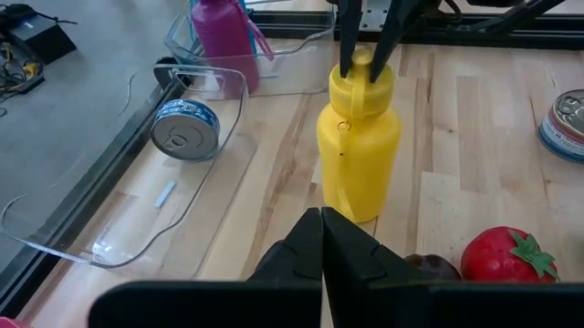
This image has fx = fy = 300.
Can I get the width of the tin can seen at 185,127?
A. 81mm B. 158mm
A.

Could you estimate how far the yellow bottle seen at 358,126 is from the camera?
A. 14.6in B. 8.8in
B.

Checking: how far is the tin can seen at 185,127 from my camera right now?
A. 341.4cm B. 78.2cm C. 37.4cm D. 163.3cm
C.

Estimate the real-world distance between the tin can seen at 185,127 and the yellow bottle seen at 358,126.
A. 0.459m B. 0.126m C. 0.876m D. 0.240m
D.

